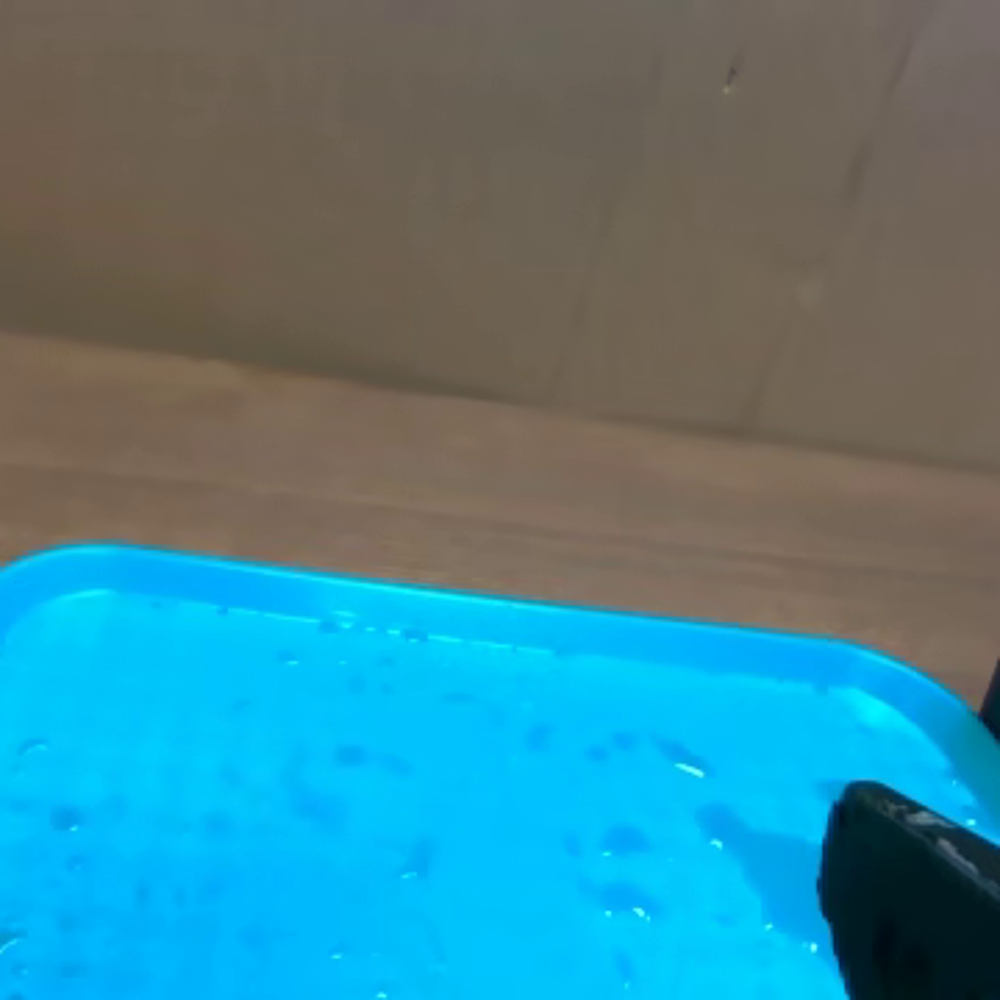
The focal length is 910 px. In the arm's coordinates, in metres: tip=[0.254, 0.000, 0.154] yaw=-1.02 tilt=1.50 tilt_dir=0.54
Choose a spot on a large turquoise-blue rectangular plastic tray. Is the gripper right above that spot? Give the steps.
Large turquoise-blue rectangular plastic tray: at (318, 787)
Going straight down, the gripper lands: below the picture
Gap right in the picture ≈ 0.005 m
Gap up in the picture ≈ 0.147 m
Picture right, in the arm's axes = (cos(yaw), sin(yaw)) = (cos(-1.02), sin(-1.02)) = (0.523, -0.852)
Picture up, in the arm's axes = (-sin(yaw), cos(yaw)) = (0.852, 0.523)
Move = gap right · picture right + gap up · picture up = 0.005 · (0.523, -0.852) + 0.147 · (0.852, 0.523) = (0.128, 0.073) m
Target = tip + move = (0.254, 0.000) + (0.128, 0.073) = (0.382, 0.073) m
Length of the move = √(0.128² + 0.073²) = 0.147 m
Lined up (within 0.02 m)? 0.147 ≥ 0.02, so no
